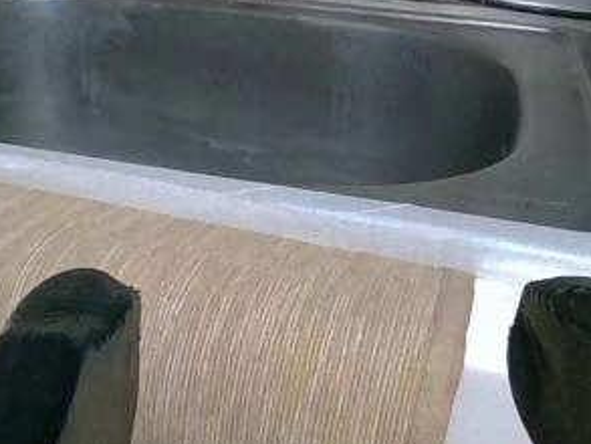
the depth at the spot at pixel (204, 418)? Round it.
Around 18 cm
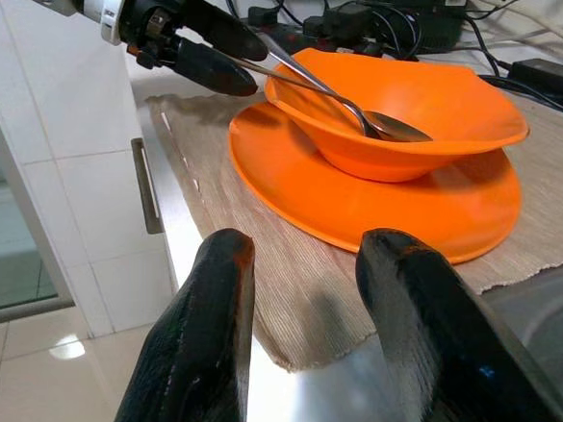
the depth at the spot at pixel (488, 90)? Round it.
Around 30 cm
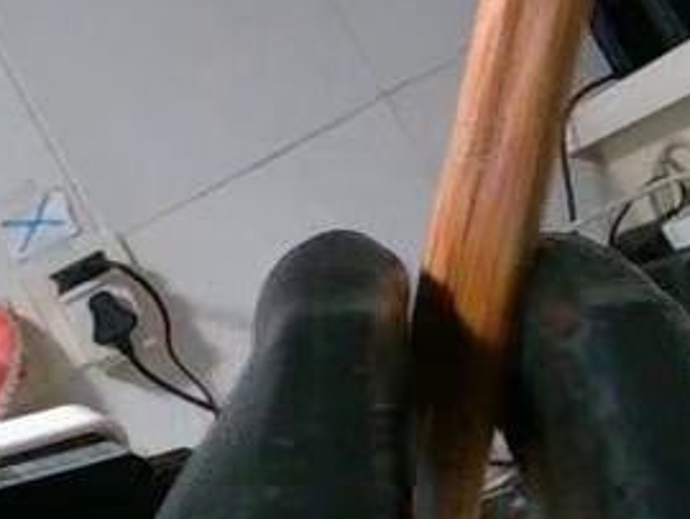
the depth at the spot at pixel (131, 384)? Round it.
Around 90 cm
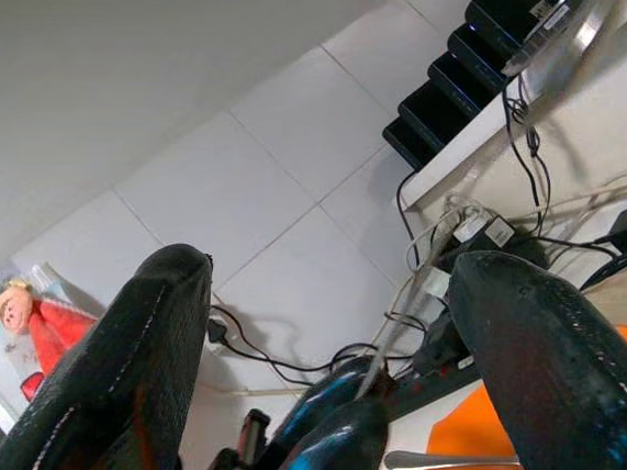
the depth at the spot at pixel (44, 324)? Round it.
Around 75 cm
